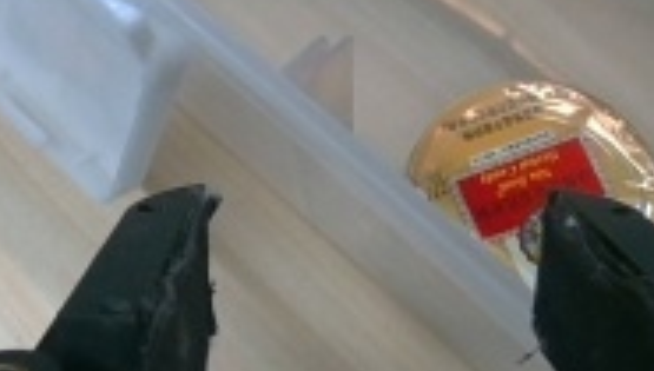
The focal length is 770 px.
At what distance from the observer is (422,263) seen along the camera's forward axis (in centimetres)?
23.0

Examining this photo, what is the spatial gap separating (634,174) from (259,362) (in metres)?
0.117

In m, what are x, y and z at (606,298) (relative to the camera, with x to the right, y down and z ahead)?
(0.030, 0.012, 0.084)

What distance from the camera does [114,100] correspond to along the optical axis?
6.83 inches

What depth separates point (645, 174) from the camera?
209mm

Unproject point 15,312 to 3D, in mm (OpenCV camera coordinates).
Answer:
(-94, 38, 228)

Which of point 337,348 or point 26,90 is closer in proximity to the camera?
point 26,90

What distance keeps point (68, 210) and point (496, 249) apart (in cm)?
13.0

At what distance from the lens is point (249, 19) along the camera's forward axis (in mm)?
258

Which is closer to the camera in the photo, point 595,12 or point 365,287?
point 365,287

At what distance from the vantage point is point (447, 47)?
9.92 inches

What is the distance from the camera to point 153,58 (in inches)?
6.34

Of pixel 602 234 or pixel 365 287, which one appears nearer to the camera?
pixel 602 234

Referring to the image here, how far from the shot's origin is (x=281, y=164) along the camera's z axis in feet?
0.792

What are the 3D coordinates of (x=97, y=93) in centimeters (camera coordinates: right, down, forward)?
(-5.3, -2.1, 17.7)

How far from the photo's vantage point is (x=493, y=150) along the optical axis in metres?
0.212

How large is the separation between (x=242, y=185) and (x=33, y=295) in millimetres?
71

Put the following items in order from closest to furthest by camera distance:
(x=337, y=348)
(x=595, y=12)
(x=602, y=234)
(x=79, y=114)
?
1. (x=602, y=234)
2. (x=79, y=114)
3. (x=337, y=348)
4. (x=595, y=12)

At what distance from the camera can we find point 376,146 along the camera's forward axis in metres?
0.241

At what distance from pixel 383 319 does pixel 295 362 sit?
29 mm

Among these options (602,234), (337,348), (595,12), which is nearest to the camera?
(602,234)

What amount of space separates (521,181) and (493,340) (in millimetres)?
48

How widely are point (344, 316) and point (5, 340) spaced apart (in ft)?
0.333
